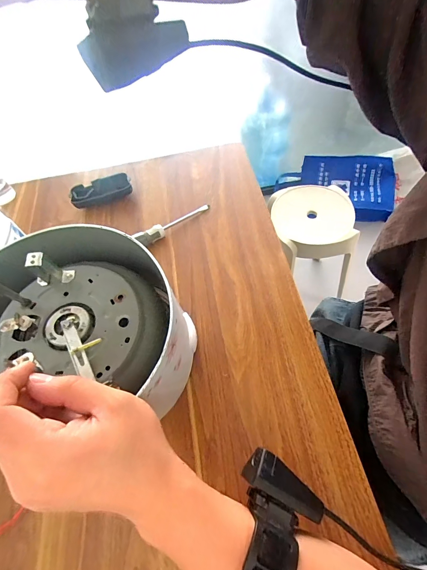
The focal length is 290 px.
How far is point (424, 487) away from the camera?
0.309 meters

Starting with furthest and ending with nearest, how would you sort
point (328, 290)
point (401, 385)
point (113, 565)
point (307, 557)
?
point (328, 290)
point (401, 385)
point (113, 565)
point (307, 557)

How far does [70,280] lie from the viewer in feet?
1.063

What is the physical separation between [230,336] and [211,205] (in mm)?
265

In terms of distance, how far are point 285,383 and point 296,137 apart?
141.7 cm

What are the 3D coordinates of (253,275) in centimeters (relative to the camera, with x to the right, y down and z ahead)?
(6.7, -1.6, 45.5)

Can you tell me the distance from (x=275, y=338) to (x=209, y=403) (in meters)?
0.117

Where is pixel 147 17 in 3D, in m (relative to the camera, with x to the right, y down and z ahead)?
(-0.039, -0.167, 0.189)

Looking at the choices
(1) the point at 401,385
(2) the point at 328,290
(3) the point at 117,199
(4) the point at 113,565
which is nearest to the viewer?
(4) the point at 113,565

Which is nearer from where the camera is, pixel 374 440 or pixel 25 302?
pixel 25 302

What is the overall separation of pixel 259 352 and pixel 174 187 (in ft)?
1.272

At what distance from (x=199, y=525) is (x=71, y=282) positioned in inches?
9.68

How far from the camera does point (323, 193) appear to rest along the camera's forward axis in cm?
91.5

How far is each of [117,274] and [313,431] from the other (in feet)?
0.918

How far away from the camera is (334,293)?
1204 millimetres

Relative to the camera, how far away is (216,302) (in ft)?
1.442

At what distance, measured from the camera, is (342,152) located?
1.411 metres

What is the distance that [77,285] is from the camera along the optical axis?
0.323 m

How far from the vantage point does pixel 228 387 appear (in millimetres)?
369

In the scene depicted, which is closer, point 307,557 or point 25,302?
point 307,557

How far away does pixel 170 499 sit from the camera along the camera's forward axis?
21.2 centimetres

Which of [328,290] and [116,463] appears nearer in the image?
[116,463]

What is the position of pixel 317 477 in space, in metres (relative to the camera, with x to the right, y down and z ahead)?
(0.113, 0.206, 0.304)
